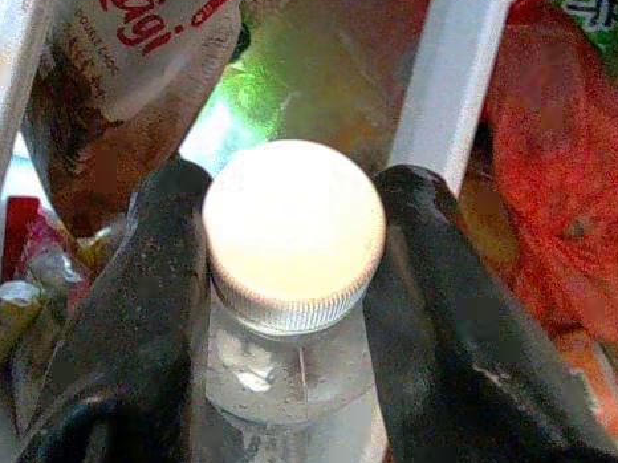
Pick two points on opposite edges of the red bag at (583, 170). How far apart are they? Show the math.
True size ~ 17.1 cm
Endpoints: (565, 16), (603, 339)
Size in pixels = sqrt((603 - 565)**2 + (339 - 16)**2) = 325 px
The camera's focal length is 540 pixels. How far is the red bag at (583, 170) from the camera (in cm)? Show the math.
Distance = focal length * true size / size in pixels = 540 * 17.1 / 325 = 28.4 cm
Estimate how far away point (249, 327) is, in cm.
8.5
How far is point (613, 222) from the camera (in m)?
0.269
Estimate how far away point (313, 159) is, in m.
0.085
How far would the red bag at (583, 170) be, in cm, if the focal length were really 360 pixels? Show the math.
Distance = focal length * true size / size in pixels = 360 * 17.1 / 325 = 18.9 cm
